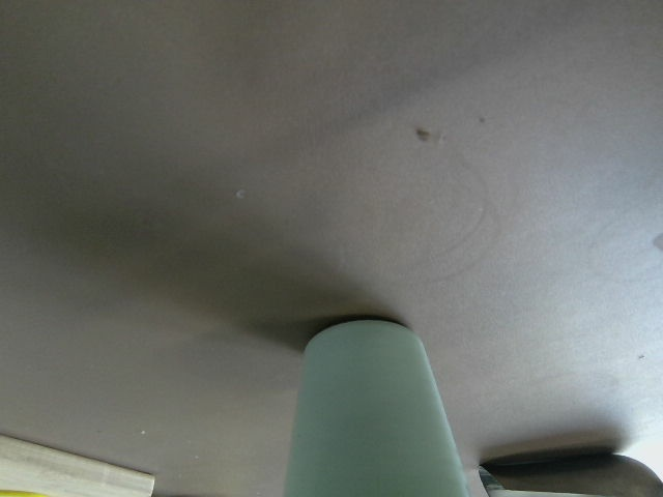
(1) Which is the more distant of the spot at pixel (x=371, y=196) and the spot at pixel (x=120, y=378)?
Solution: The spot at pixel (x=120, y=378).
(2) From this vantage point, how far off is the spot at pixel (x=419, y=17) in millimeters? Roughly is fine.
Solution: Approx. 110 millimetres.
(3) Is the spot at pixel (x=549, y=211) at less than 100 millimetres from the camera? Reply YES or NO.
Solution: NO.
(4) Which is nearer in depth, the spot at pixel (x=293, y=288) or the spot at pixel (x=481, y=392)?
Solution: The spot at pixel (x=293, y=288).
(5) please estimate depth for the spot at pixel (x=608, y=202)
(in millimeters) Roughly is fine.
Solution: Approx. 162 millimetres.
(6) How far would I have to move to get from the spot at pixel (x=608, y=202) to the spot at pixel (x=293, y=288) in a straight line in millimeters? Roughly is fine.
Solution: Approx. 118 millimetres.
